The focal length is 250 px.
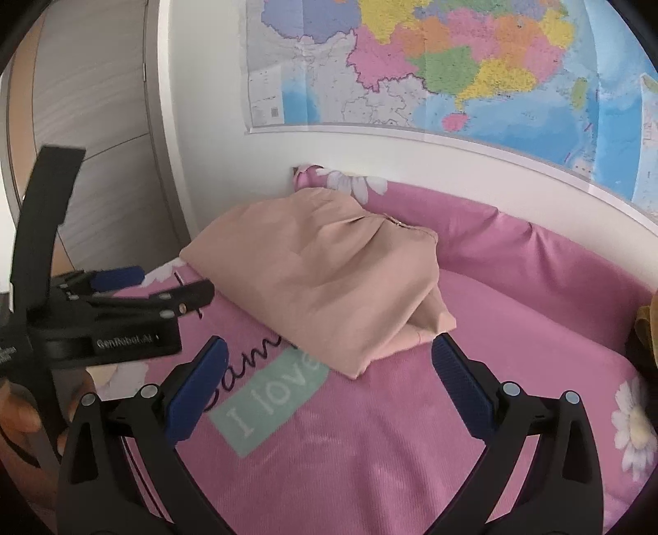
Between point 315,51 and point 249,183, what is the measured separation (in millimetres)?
431

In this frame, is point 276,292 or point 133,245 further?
point 133,245

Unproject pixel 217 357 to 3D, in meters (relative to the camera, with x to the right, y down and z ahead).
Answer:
(-0.047, 0.037, 0.094)

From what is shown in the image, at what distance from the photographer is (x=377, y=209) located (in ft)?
1.314

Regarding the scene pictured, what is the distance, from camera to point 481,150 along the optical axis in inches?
10.28

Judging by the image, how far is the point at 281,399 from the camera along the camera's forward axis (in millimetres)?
173

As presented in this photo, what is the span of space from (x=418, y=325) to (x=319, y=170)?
359 mm

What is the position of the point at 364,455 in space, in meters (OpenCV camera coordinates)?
(0.022, 0.123, 0.134)

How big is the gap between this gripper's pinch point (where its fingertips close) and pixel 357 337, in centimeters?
5.4

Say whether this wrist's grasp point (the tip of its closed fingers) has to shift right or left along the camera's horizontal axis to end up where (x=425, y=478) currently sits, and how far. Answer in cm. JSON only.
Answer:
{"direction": "right", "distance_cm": 5.8}

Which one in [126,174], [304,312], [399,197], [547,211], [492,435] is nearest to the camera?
[492,435]

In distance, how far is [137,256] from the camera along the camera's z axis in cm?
105.6

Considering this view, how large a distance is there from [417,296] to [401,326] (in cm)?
3.7

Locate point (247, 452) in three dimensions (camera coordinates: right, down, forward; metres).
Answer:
(-0.058, 0.128, 0.136)

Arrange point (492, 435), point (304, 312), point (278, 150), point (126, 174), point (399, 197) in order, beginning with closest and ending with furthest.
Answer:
1. point (492, 435)
2. point (304, 312)
3. point (399, 197)
4. point (278, 150)
5. point (126, 174)

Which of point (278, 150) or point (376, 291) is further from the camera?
point (278, 150)

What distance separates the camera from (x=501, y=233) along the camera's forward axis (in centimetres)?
27.3

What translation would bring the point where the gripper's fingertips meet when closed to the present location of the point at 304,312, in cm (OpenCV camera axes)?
(-2.2, -0.2, 6.5)

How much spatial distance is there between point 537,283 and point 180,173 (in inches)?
57.76

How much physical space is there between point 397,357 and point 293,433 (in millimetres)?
103

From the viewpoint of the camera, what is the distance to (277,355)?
0.208 metres

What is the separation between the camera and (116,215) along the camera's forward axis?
2.943 ft

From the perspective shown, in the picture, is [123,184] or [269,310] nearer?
[269,310]

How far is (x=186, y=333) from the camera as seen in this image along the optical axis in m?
0.227

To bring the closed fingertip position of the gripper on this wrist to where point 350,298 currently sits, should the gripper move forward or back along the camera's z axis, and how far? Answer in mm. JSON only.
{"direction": "forward", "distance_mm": 68}

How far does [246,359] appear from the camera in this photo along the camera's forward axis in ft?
0.660

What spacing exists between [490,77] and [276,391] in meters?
0.401
